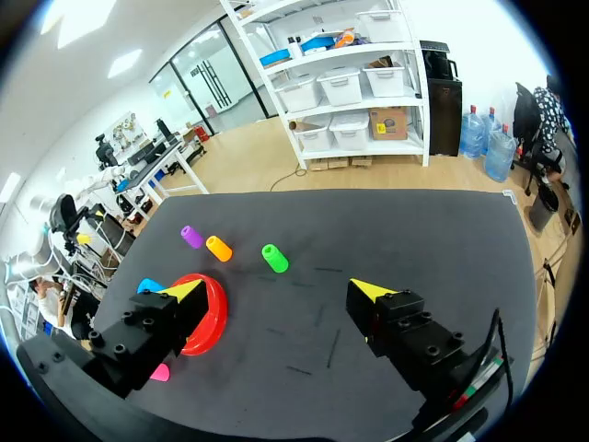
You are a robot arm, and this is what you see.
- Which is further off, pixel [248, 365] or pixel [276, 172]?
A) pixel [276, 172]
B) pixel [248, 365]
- A
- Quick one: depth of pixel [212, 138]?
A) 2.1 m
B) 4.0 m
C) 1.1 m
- B
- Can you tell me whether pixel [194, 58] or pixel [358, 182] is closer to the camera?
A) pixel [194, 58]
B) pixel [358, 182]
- B
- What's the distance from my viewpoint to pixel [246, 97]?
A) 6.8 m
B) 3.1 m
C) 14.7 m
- B
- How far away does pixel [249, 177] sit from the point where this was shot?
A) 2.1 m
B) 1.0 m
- A
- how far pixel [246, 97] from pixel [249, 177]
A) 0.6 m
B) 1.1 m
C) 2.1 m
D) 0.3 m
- C
